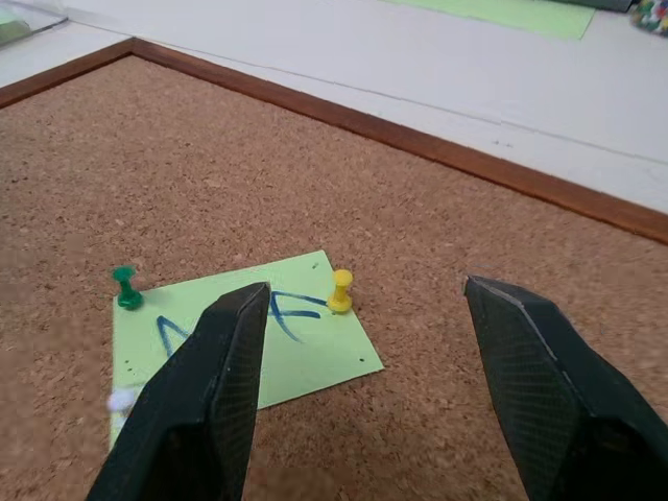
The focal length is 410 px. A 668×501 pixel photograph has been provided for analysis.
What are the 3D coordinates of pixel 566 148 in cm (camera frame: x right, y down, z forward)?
(13.6, -5.8, 23.4)

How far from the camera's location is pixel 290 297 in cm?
14.3

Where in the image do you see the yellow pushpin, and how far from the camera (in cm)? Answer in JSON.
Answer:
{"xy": [341, 291], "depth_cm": 13.4}

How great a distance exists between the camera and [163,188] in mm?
180

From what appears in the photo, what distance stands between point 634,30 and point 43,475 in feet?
1.62

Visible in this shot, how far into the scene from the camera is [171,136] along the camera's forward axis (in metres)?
0.21

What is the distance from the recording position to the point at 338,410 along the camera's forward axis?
4.64 inches

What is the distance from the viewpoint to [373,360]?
0.13m

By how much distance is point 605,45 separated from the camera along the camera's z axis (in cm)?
33.7

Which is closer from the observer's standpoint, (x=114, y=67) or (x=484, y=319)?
(x=484, y=319)

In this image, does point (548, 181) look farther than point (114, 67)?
No

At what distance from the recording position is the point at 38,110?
0.724 ft

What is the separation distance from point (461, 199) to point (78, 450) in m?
0.16

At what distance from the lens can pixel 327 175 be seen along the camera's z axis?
0.19 metres

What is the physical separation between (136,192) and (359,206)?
97mm

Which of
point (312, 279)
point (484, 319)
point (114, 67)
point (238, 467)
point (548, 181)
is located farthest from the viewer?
point (114, 67)

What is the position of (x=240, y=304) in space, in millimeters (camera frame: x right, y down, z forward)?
(-19, 12, 88)

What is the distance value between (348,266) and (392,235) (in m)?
0.03
